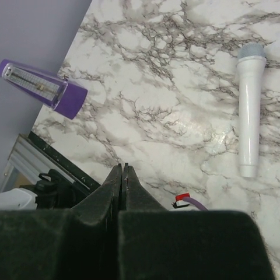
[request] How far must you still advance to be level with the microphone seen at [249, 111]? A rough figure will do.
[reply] roughly 8 inches
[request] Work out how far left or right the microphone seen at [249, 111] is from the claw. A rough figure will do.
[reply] 8 inches right
